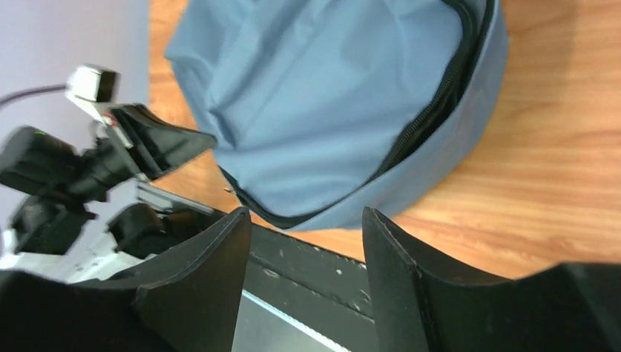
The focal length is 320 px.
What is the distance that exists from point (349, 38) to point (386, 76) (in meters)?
0.056

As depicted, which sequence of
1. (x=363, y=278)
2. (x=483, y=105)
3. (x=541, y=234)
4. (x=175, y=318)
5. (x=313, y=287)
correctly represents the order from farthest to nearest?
(x=313, y=287) > (x=363, y=278) > (x=541, y=234) > (x=483, y=105) > (x=175, y=318)

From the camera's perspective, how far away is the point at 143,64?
776 mm

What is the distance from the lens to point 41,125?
65.1 cm

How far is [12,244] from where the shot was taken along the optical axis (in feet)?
1.298

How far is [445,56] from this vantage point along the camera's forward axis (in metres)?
0.225

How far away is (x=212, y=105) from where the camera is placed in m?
0.377

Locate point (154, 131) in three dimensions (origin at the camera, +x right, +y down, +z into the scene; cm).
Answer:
(-19.6, -5.5, 39.5)

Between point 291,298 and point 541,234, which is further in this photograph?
point 291,298

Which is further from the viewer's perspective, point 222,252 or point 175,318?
point 222,252

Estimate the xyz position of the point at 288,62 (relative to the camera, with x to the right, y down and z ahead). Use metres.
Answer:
(-0.022, -0.117, 0.327)

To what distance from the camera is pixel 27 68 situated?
0.625m

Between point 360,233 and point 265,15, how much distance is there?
0.862ft

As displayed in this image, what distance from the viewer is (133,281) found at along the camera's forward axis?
63 mm

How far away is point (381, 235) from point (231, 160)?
0.957 ft

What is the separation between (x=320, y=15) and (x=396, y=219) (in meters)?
0.225

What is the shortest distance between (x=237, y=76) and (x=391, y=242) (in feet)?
1.047

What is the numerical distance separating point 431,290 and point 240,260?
0.270ft

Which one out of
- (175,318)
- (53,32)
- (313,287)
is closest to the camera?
(175,318)

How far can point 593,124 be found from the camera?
0.244 metres

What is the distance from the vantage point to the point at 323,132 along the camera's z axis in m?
0.292

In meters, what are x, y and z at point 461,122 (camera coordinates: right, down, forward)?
(0.106, -0.038, 0.223)
